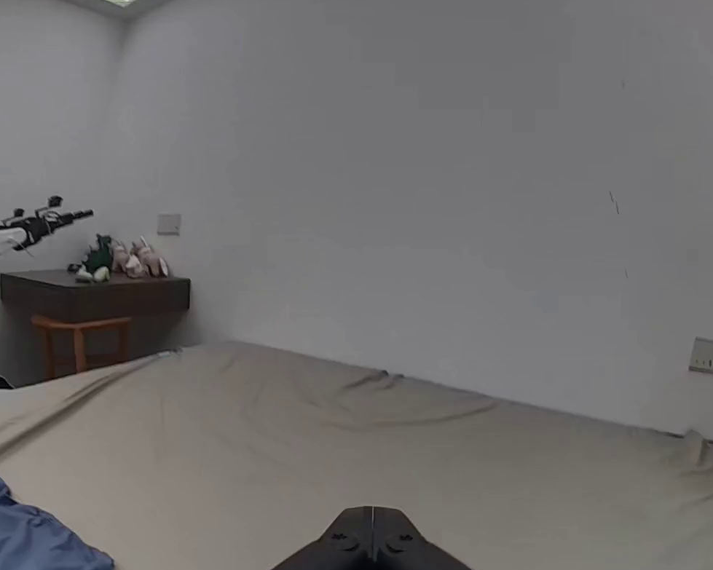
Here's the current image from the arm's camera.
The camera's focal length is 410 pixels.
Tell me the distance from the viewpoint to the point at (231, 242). Somewhere near 1.84 m.
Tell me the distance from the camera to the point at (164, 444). The point at (164, 444) sits about 0.73 m away.
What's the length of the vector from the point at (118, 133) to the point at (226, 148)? About 1.11 m apart.
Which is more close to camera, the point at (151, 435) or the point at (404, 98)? It's the point at (151, 435).
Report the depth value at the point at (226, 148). It's 1.88 m away.
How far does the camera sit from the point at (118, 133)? 2.35 m.
